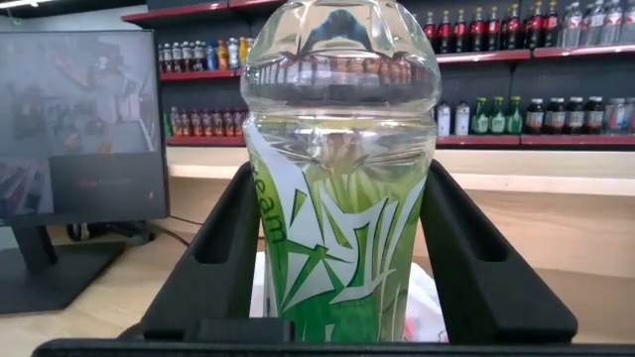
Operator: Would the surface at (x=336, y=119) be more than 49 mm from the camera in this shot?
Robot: yep
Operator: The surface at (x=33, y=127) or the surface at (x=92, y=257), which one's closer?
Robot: the surface at (x=33, y=127)
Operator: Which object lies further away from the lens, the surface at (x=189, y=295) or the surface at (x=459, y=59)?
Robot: the surface at (x=459, y=59)
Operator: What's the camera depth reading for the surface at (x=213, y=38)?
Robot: 2118 mm
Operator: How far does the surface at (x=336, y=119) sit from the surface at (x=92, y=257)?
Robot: 648 mm
